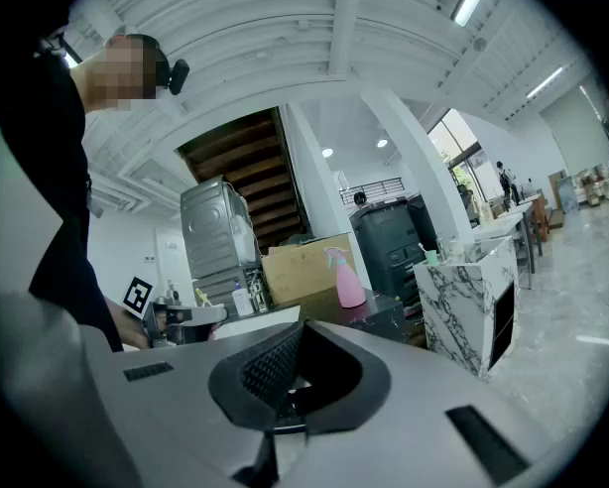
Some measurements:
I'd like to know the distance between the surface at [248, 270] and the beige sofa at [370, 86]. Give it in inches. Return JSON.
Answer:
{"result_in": null}
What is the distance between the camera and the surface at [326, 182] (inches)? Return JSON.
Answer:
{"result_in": 44.0}
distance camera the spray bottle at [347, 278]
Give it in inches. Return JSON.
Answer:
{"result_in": 17.6}
